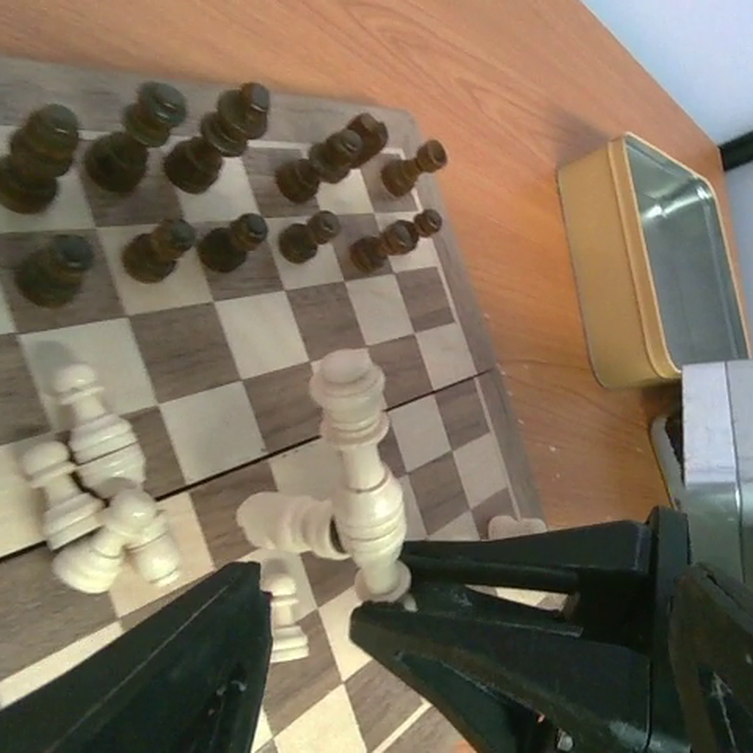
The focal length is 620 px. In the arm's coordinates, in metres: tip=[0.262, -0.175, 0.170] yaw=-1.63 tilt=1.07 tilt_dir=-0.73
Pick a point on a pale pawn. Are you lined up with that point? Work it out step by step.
Pale pawn: pixel (88, 565)
Spot straight below the gripper: (136, 594)
Gap right in the image ≈ -0.019 m
Gap up in the image ≈ 0.008 m
Image right, in the arm's axes = (cos(yaw), sin(yaw)) = (cos(-1.63), sin(-1.63)) = (-0.059, -0.998)
Image up, in the arm's axes = (-sin(yaw), cos(yaw)) = (0.998, -0.059)
Move = gap right * image right + gap up * image up = -0.019 * (-0.059, -0.998) + 0.008 * (0.998, -0.059) = (0.009, 0.018) m
Target = tip + move = (0.262, -0.175) + (0.009, 0.018) = (0.271, -0.157) m
Distance to move = sqrt(0.009^2 + 0.018^2) = 0.02012 m
Lined up (within 0.02 m)? 0.02012 >= 0.02, so no
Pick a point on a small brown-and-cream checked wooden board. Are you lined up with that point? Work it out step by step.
Small brown-and-cream checked wooden board: pixel (204, 356)
Spot straight below the gripper: (136, 594)
Gap right in the image ≈ 0.009 m
Gap up in the image ≈ 0.078 m
Image right, in the arm's axes = (cos(yaw), sin(yaw)) = (cos(-1.63), sin(-1.63)) = (-0.059, -0.998)
Image up, in the arm's axes = (-sin(yaw), cos(yaw)) = (0.998, -0.059)
Move = gap right * image right + gap up * image up = 0.009 * (-0.059, -0.998) + 0.078 * (0.998, -0.059) = (0.077, -0.014) m
Target = tip + move = (0.262, -0.175) + (0.077, -0.014) = (0.339, -0.189) m
Distance to move = sqrt(0.077^2 + (-0.014)^2) = 0.078 m
Lined up (within 0.02 m)? 0.078 >= 0.02, so no
